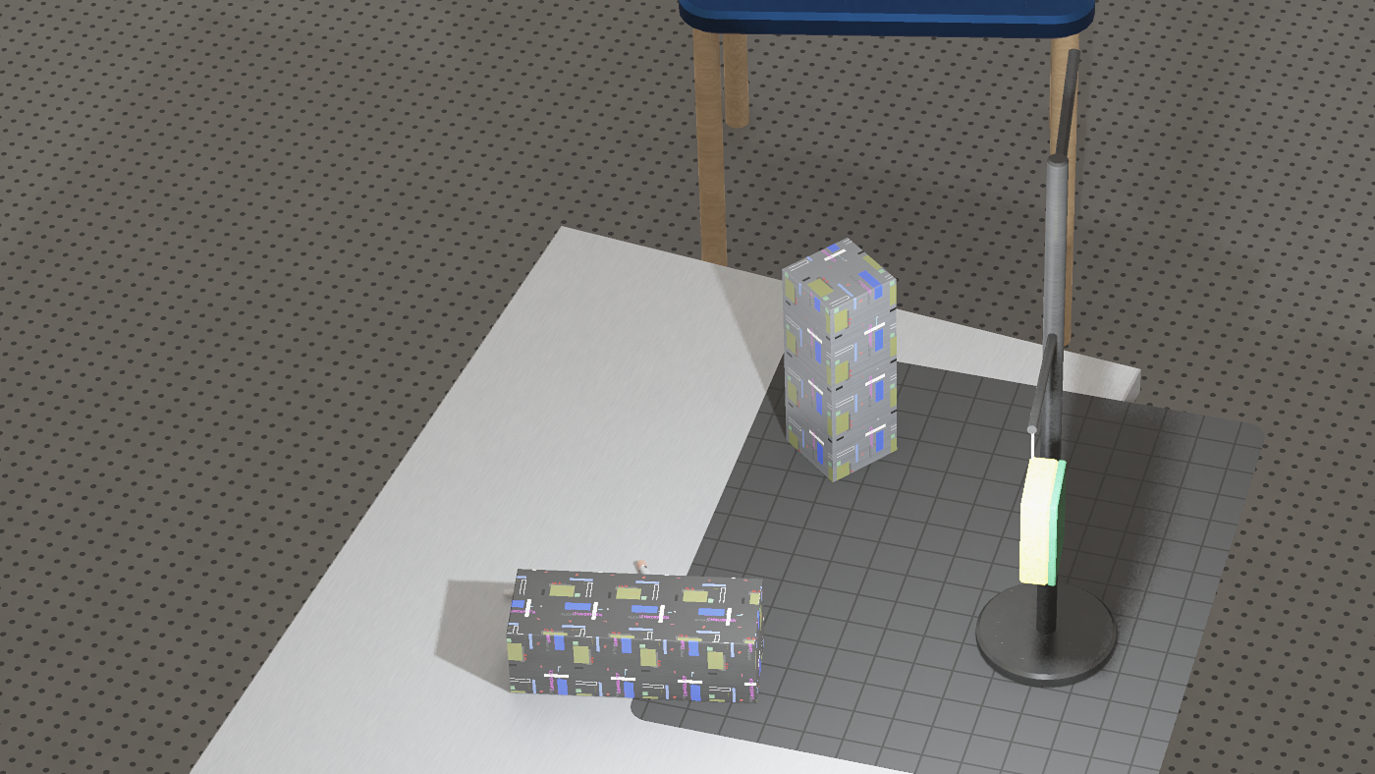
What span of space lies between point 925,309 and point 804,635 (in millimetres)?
1369

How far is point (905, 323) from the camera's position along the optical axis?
4.268 meters

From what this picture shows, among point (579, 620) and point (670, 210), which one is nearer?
point (579, 620)

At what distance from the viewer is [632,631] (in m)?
3.885

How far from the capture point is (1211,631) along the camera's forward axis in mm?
4903

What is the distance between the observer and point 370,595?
402.7 centimetres

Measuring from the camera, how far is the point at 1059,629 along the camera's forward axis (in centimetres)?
394.9

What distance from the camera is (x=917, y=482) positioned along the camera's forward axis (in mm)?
4109

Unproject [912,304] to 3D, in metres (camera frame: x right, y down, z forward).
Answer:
(0.253, -0.093, 5.307)

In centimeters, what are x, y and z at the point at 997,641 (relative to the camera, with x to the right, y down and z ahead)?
(25.9, 21.3, 394.0)

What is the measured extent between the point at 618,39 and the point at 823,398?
1696 millimetres

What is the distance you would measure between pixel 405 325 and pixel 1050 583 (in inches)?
69.71

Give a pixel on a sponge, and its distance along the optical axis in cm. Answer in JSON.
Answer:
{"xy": [1042, 521], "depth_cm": 361.3}

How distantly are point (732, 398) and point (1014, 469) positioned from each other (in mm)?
266

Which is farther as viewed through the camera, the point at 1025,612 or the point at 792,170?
the point at 792,170

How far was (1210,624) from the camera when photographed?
4910 mm

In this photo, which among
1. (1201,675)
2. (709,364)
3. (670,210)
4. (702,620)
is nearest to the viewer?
(702,620)

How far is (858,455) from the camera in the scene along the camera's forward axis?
13.493 feet
